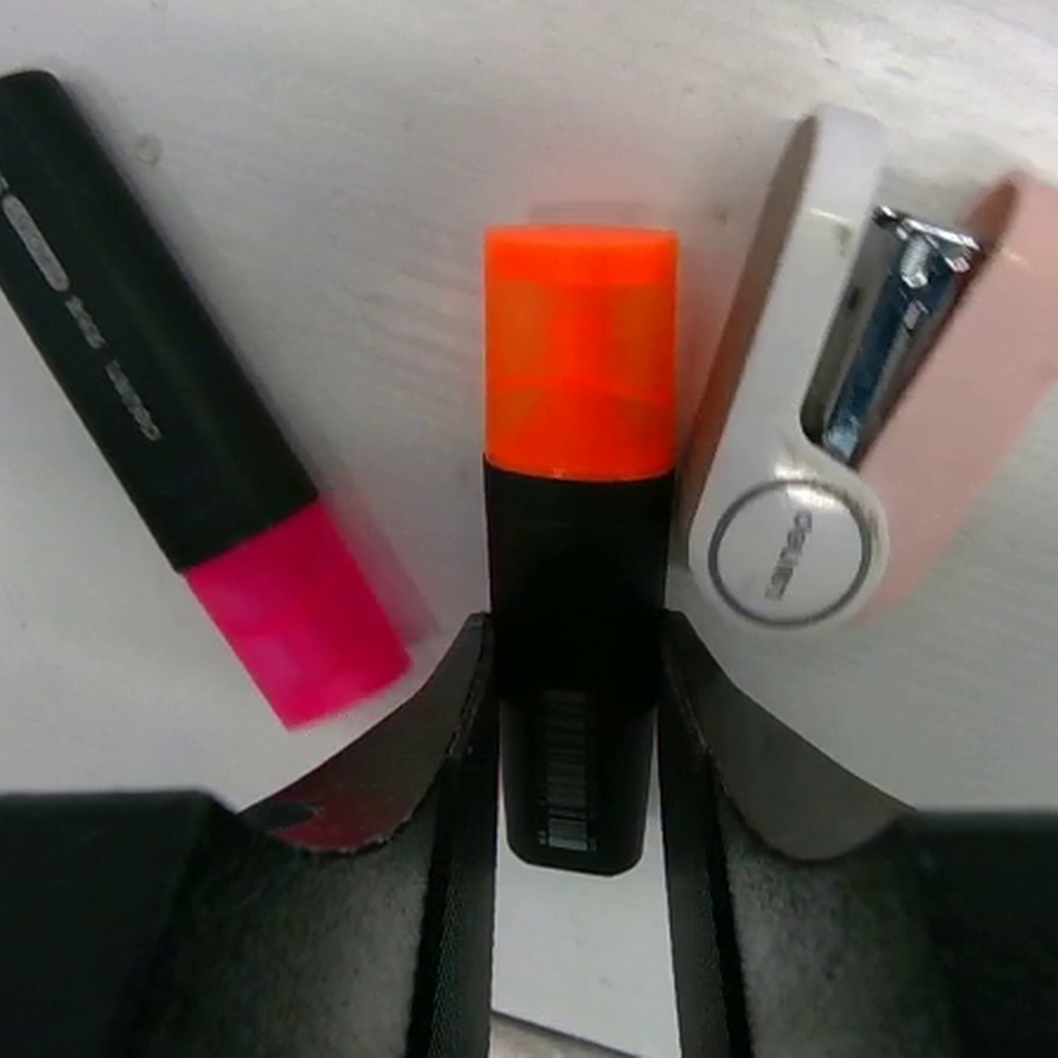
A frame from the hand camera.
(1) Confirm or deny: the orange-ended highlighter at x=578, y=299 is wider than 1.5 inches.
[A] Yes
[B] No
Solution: [B] No
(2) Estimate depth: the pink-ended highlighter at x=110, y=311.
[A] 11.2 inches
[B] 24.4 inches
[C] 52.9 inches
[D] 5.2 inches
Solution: [D] 5.2 inches
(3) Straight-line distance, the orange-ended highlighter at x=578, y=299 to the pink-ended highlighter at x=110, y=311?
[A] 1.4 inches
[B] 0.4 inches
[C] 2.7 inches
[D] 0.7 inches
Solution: [C] 2.7 inches
